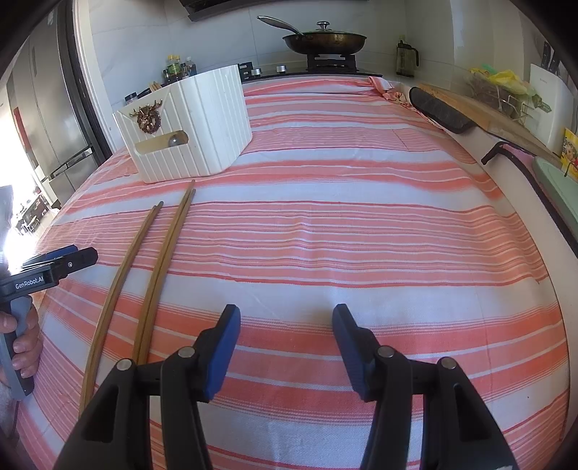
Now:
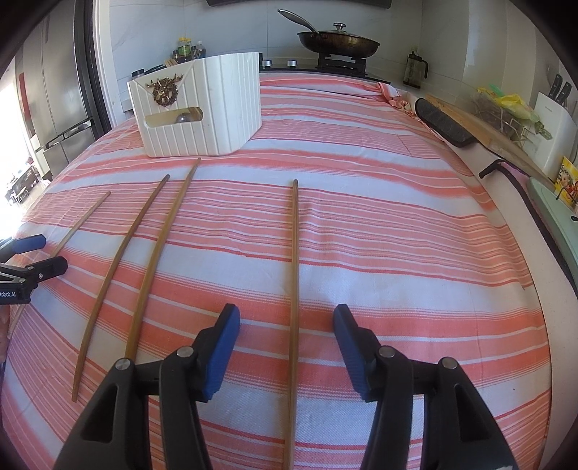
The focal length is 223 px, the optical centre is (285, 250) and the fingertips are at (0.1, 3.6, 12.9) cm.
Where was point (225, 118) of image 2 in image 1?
[211, 137]
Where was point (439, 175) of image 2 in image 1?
[439, 168]
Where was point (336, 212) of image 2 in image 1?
[328, 224]
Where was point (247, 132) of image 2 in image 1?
[237, 148]
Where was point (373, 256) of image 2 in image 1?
[368, 269]
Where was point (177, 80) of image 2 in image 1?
[157, 106]
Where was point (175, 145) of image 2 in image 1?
[167, 169]
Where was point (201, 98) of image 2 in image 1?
[183, 121]
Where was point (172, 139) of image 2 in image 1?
[163, 163]
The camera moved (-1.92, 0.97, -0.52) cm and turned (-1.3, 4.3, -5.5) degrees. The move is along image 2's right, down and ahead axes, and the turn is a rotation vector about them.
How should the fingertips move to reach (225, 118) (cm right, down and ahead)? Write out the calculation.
In image 1: (211, 137)
Lens distortion: large, but it mostly cancels out here
Without the rotation = (211, 137) rotated by (1.3, -4.3, 5.5) degrees = (203, 120)
Shift in x = 203 - 225 = -22 px
Pixels from centre = 203 - 285 = -82 px
Depth = (focal length · move right - pixels from centre · move ahead) / shift = (223 · (-1.92) - (-82) · (-0.52)) / (-22) = (-428.16 - 42.64) / (-22) = -470.8 / (-22) = 21.4 cm
Right of the camera ≈ -6.7 cm
Down from the camera ≈ -14.9 cm
Offset = (right, down, depth) - fingertips = (-6.7, -14.9, 21.4) - (0.1, 3.6, 12.9) = (-6.8, -18.5, 8.5) cm
Would the fingertips close on that exact spot? no
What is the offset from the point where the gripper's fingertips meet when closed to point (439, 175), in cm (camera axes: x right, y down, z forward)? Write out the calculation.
In image 1: (439, 168)
Lens distortion: large, but it mostly cancels out here
Without the rotation = (439, 168) rotated by (1.3, -4.3, 5.5) degrees = (423, 180)
Shift in x = 423 - 439 = -16 px
Pixels from centre = 423 - 285 = 138 px
Depth = (focal length · move right - pixels from centre · move ahead) / shift = (223 · (-1.92) - 138 · (-0.52)) / (-16) = (-428.16 - (-71.76)) / (-16) = -356.4 / (-16) = 22.3 cm
Right of the camera ≈ 19.8 cm
Down from the camera ≈ -9.5 cm
Offset = (right, down, depth) - fingertips = (19.8, -9.5, 22.3) - (0.1, 3.6, 12.9) = (19.7, -13.1, 9.4) cm
Would the fingertips close on that exact spot? no
